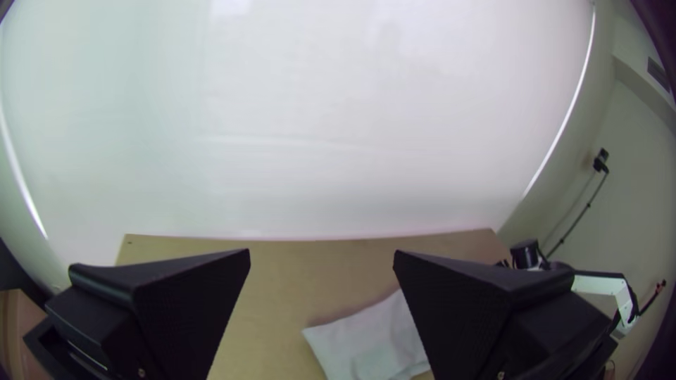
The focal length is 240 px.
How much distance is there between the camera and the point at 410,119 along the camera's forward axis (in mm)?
452

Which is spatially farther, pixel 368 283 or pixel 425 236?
pixel 425 236

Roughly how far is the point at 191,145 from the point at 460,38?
0.549 meters

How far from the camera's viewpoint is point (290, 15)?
0.285 meters

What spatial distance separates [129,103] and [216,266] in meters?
0.400

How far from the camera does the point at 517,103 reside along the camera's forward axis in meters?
0.479

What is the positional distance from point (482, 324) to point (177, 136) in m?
0.447

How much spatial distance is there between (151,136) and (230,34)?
0.221 metres

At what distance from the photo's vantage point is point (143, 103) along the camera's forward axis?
30.1 centimetres

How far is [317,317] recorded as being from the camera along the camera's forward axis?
432 mm

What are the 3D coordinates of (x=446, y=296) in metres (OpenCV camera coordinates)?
(0.038, 0.032, 0.063)

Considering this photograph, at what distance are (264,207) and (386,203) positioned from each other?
0.967 feet

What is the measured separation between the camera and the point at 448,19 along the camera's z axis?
32.1 cm

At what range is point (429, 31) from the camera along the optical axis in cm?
33.6

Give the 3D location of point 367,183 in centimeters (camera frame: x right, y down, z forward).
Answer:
(10.0, -2.1, 53.3)

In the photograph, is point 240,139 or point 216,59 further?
point 240,139

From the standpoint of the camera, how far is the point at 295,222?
1.815 feet

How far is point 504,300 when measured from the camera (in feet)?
0.131

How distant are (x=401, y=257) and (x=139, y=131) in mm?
443

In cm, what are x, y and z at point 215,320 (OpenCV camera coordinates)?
(-3.7, 4.5, 7.0)

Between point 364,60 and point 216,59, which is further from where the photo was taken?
point 364,60

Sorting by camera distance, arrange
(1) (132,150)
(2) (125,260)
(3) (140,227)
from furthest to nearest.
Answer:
(3) (140,227) > (2) (125,260) > (1) (132,150)

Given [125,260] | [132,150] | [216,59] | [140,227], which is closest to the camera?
[216,59]
